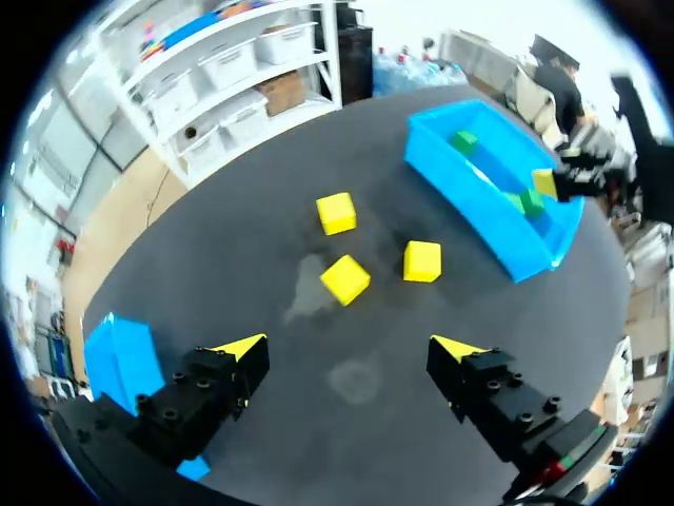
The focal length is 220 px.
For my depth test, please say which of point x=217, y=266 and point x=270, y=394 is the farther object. Point x=217, y=266.
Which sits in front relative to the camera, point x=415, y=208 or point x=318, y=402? Point x=318, y=402.
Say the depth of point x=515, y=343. 18.3 cm.
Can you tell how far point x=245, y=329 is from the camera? 20.8 cm.
